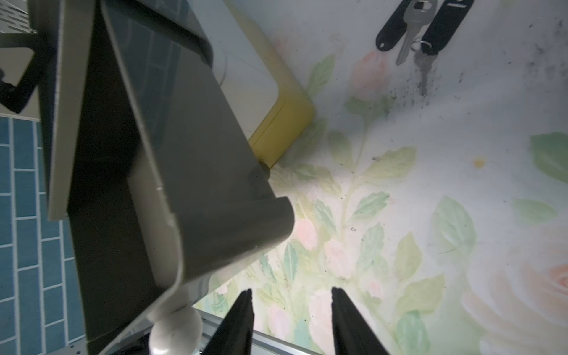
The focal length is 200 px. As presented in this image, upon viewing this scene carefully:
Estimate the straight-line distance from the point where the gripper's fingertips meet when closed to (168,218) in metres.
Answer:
0.06

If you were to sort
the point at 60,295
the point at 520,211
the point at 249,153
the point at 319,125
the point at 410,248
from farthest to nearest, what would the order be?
the point at 60,295 > the point at 319,125 > the point at 410,248 > the point at 520,211 > the point at 249,153

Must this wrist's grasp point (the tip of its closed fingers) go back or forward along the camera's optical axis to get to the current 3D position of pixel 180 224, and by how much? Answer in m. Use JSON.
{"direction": "back", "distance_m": 0.033}

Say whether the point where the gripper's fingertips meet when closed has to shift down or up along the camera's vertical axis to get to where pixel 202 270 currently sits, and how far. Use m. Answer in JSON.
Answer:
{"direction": "up", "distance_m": 0.024}

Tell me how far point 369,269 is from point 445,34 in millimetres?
226

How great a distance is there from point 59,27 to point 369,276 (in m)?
0.29

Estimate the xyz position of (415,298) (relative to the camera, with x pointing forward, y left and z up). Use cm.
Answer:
(20.0, -12.9, -10.7)

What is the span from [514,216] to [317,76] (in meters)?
0.23

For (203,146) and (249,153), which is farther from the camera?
(249,153)

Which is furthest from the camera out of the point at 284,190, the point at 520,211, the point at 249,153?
the point at 284,190

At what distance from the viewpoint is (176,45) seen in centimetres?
11.3

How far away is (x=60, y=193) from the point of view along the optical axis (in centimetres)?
16.0

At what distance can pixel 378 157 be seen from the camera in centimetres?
21.7

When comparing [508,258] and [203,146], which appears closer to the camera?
[203,146]

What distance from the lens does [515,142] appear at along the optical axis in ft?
0.51

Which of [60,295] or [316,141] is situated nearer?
[316,141]

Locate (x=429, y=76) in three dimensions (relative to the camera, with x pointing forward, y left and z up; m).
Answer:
(0.188, -0.135, 0.095)

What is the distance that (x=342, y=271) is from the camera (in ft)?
0.80

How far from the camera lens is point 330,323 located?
0.840 feet

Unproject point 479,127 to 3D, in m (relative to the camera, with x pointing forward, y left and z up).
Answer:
(0.168, -0.163, 0.044)

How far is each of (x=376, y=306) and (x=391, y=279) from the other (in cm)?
3.6

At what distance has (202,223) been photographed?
6.7 cm

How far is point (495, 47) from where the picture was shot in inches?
6.37

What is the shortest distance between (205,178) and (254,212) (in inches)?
0.94

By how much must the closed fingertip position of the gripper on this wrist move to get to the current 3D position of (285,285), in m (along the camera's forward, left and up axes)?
(0.203, 0.002, -0.090)

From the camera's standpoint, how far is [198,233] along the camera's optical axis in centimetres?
6.4
